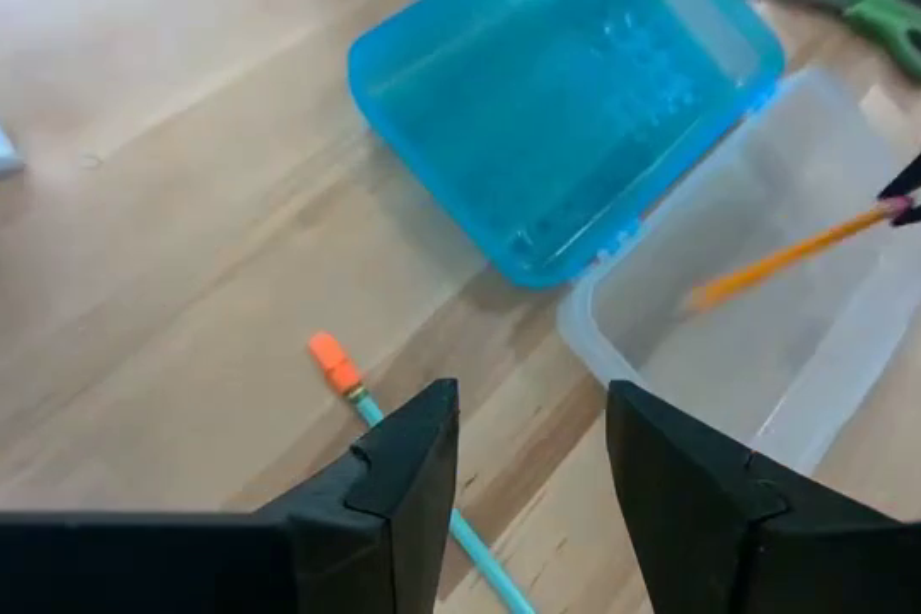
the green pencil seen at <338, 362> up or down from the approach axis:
down
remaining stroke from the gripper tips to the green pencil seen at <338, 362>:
10.6cm
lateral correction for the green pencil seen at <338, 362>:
left
